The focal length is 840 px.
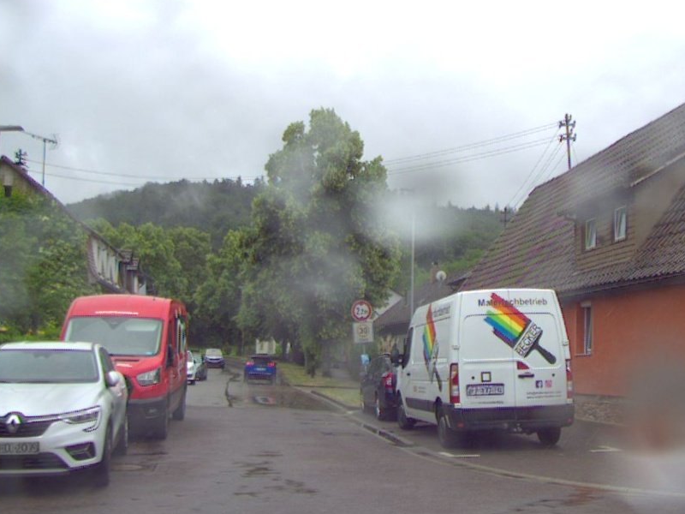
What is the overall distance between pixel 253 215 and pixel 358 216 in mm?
6326

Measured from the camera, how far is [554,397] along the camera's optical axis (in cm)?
1341

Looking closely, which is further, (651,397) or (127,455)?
(651,397)

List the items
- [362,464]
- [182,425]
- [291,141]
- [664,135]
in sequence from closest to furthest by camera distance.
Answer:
[362,464] → [182,425] → [664,135] → [291,141]

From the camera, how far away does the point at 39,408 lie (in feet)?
27.9

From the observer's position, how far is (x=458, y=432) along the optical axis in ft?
49.6

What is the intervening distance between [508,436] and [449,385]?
1642mm

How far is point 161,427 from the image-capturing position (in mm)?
14057

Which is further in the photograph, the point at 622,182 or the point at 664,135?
the point at 664,135

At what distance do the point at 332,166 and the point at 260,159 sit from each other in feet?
20.8

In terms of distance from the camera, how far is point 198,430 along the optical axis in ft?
47.1

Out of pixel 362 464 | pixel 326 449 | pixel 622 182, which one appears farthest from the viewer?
pixel 622 182

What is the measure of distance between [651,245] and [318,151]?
34.9m

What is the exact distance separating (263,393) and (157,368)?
103 ft

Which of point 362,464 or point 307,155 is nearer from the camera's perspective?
point 362,464

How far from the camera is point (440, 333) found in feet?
44.6

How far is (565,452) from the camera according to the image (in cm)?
1219

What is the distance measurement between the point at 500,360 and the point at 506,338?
343 mm

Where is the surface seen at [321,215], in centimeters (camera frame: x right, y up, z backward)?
(-116, 217, -4642)

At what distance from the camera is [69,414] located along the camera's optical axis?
863 cm

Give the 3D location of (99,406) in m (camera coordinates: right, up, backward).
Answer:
(-2.64, -1.56, -9.01)

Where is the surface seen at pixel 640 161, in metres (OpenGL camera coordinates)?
(7.16, 2.19, -20.72)

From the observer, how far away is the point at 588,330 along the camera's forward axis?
19.0 m
